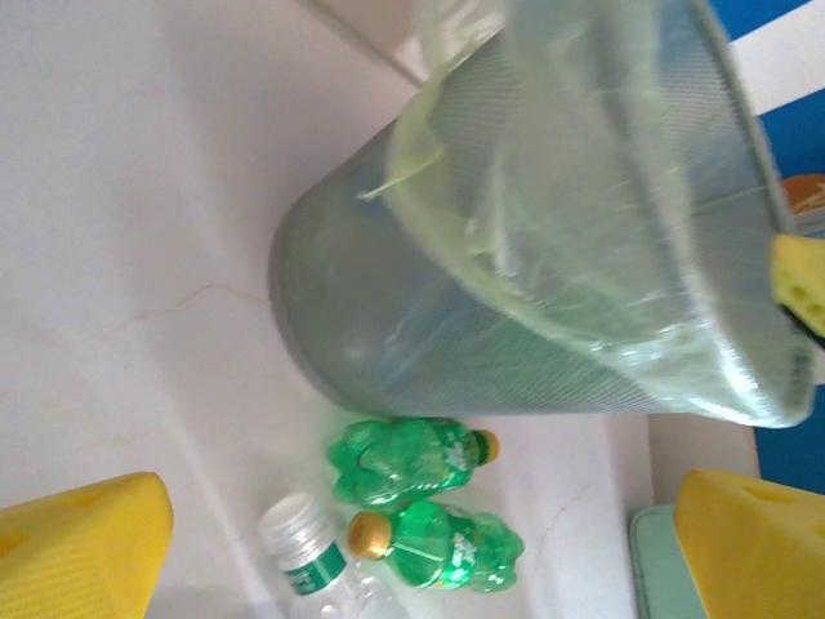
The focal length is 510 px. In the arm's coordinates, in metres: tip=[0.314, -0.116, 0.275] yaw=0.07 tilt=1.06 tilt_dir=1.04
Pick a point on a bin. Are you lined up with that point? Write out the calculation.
Bin: pixel (374, 323)
Where the gripper would land if lowered straight down: (74, 497)
Error right in the picture ≈ 0.113 m
Error up in the picture ≈ 0.097 m
Picture right, in the arm's axes = (cos(yaw), sin(yaw)) = (cos(0.07), sin(0.07)) = (0.998, 0.070)
Picture up, in the arm's axes = (-sin(yaw), cos(yaw)) = (-0.070, 0.998)
Move = error right × picture right + error up × picture up = 0.113 × (0.998, 0.070) + 0.097 × (-0.070, 0.998) = (0.106, 0.105) m
Target = tip + move = (0.314, -0.116) + (0.106, 0.105) = (0.420, -0.011) m
Distance to move = √(0.106² + 0.105²) = 0.149 m
Lined up (within 0.02 m)? 0.149 ≥ 0.02, so no
